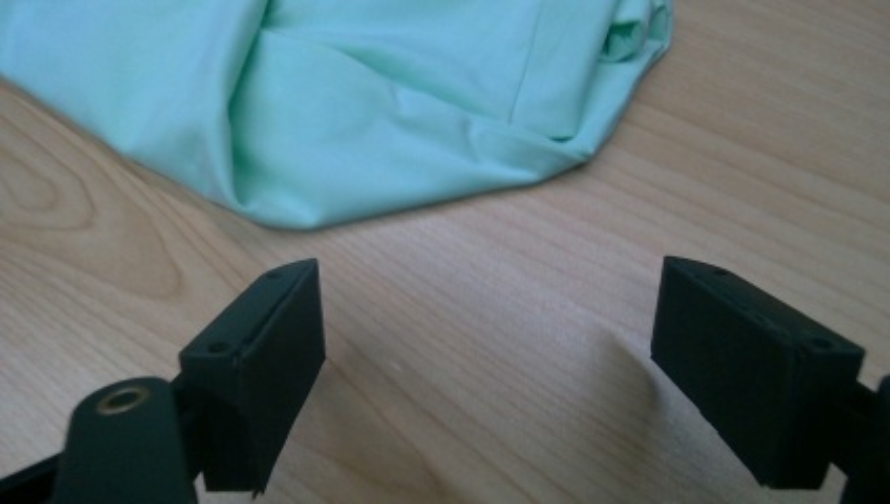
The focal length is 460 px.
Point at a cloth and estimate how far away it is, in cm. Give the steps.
Pixel: (347, 103)
Edges: (64, 114), (620, 114)
Size in pixels = 620 − 64 = 556 px
True size ≈ 17.3 cm
Depth = focal length × true size ÷ size in pixels = 460 × 17.3 ÷ 556 = 14.3 cm
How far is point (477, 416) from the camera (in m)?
0.101
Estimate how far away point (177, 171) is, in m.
0.126
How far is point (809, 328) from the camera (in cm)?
6.3
